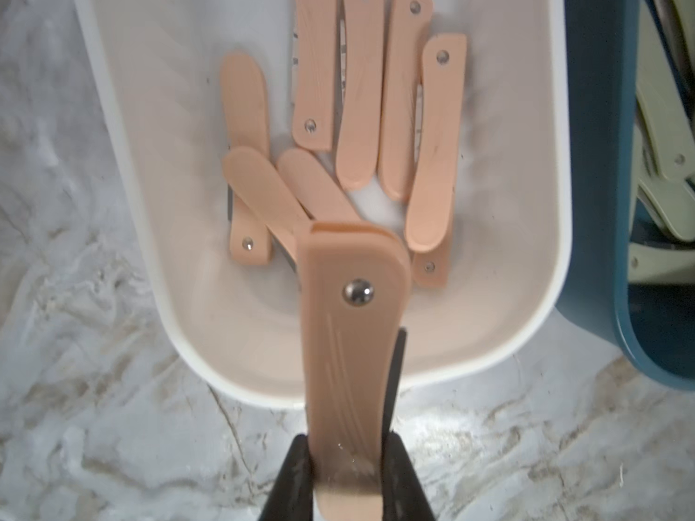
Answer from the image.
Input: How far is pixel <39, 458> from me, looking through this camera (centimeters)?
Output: 18.5 cm
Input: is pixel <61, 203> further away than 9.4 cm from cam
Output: yes
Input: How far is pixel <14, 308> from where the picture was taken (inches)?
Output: 6.9 in
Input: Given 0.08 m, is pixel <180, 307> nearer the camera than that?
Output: no
